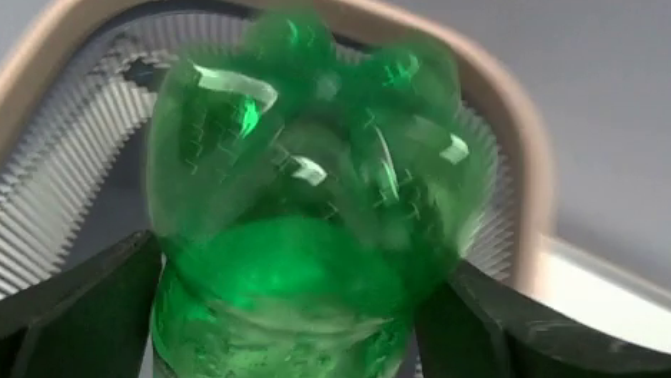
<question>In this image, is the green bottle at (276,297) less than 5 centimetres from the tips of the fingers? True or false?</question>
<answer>True</answer>
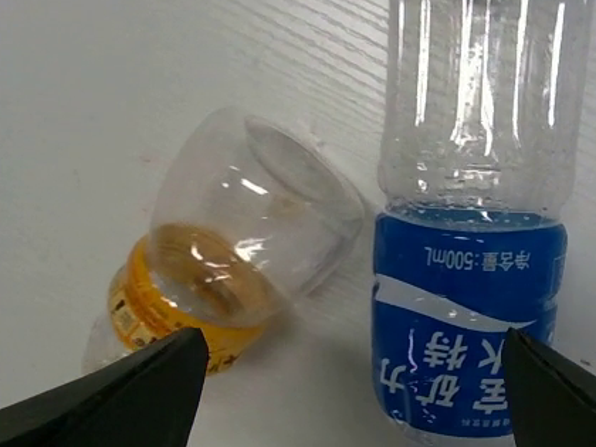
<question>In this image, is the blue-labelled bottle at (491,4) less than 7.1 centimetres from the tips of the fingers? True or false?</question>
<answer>False</answer>
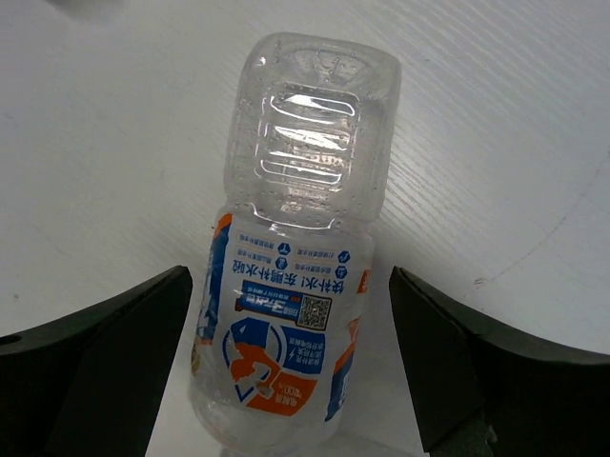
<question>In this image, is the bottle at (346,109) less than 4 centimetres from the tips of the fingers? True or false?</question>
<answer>False</answer>
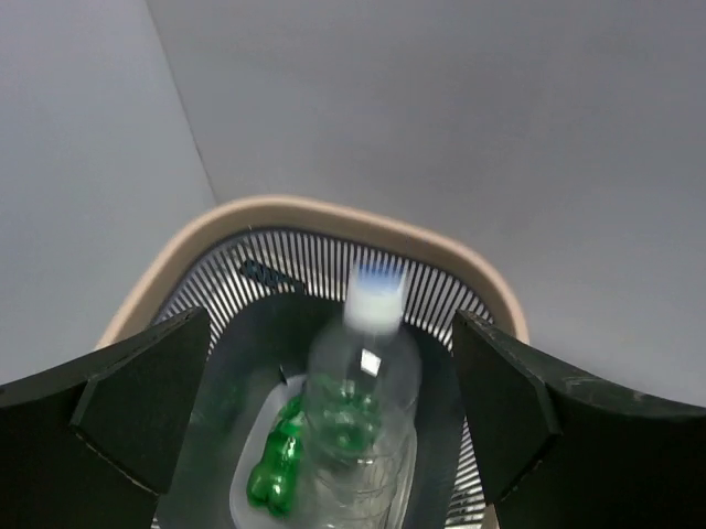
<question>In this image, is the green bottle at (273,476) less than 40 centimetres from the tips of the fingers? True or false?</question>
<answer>True</answer>
